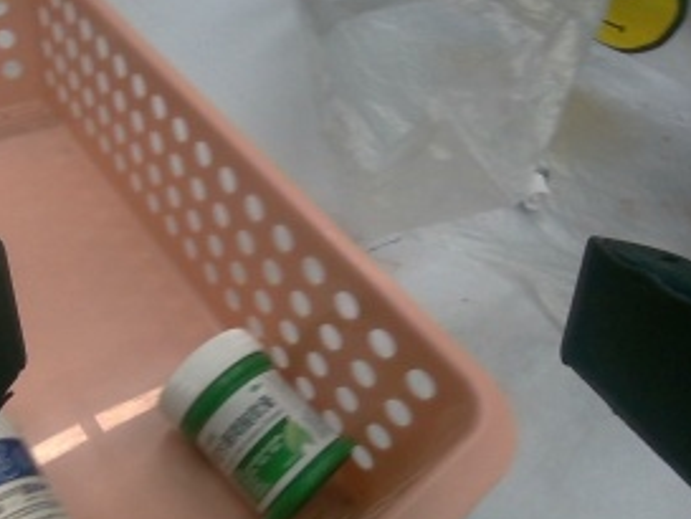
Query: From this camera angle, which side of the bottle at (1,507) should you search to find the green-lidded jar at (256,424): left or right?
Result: right
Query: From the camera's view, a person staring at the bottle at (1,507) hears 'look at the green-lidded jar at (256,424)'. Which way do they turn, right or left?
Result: right
